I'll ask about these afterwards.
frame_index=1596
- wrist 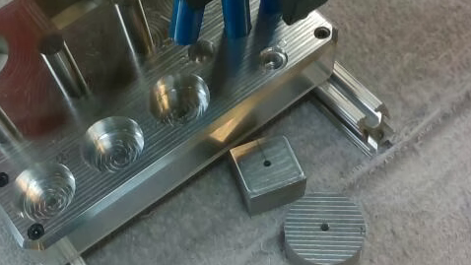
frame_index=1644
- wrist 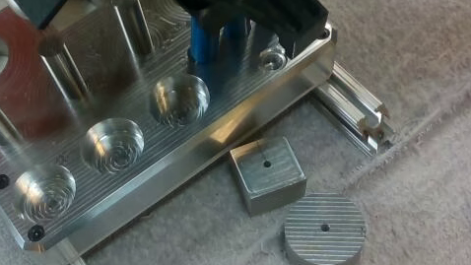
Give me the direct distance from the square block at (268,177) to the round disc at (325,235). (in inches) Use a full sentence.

The square block at (268,177) and the round disc at (325,235) are 2.1 in apart.

